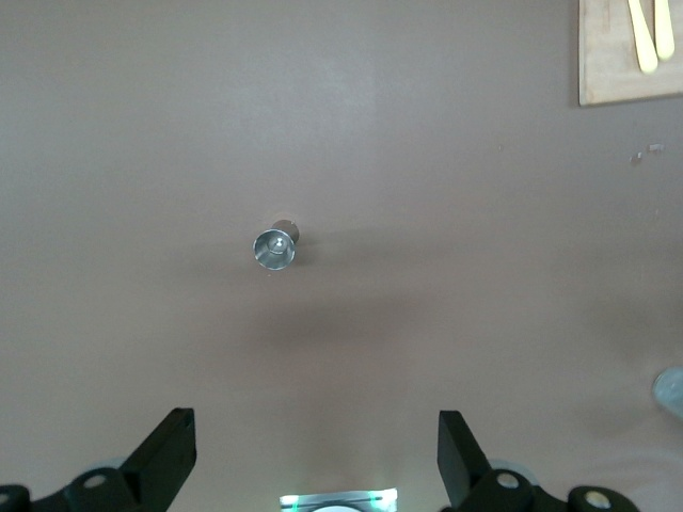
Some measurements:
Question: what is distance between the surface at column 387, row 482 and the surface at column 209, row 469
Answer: around 30.0 cm

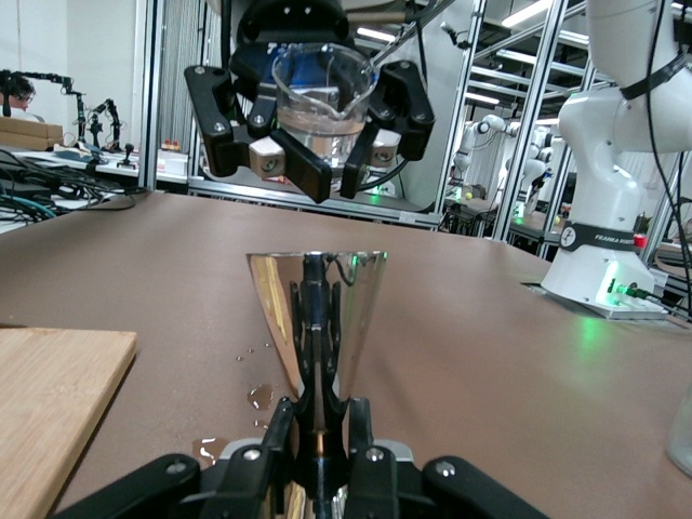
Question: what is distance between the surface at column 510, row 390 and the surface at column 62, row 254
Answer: around 60.0 cm

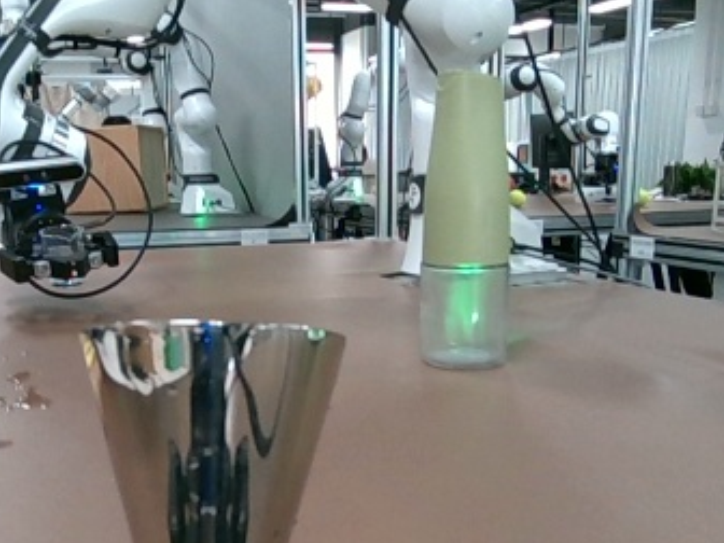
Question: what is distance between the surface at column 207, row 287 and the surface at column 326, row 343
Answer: around 107.4 cm

